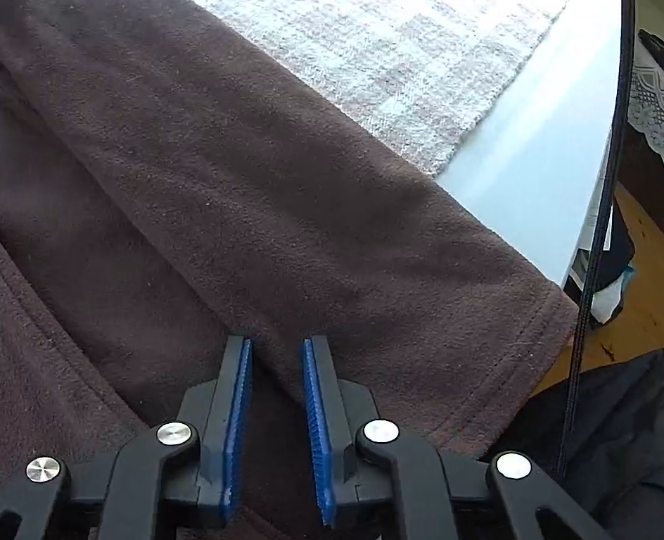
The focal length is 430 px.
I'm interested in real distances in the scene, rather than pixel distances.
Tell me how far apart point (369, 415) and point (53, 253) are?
11.0cm

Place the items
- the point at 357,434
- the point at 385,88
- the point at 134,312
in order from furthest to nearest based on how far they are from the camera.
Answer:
the point at 385,88, the point at 134,312, the point at 357,434

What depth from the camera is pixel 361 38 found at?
22.1 cm

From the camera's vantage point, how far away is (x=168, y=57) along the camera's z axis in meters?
0.145

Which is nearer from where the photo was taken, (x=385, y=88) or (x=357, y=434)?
(x=357, y=434)

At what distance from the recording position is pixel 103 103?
0.135 meters

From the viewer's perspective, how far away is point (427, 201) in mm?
145

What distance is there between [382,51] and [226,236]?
0.156 m

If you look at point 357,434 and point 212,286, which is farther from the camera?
point 212,286

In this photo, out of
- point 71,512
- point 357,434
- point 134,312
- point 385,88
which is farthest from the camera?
point 385,88

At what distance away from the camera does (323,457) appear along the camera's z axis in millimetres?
81

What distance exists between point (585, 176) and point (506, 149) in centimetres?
5.9

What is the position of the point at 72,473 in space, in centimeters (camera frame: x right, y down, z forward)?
(-5.0, 4.2, 6.8)

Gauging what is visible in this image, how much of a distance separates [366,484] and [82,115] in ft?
0.490

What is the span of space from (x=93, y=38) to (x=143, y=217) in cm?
8.9

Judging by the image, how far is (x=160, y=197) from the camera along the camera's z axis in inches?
5.11

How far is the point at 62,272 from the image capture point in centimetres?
12.1

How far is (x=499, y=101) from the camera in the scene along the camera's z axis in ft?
0.729

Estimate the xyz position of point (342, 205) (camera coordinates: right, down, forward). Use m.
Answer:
(0.003, -0.021, 0.140)

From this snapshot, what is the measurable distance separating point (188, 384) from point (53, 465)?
0.056 metres

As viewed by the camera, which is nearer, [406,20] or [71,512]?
[71,512]

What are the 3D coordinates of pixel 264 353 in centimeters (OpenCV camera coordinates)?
(-2.0, 2.5, 12.6)

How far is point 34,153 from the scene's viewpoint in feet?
0.432
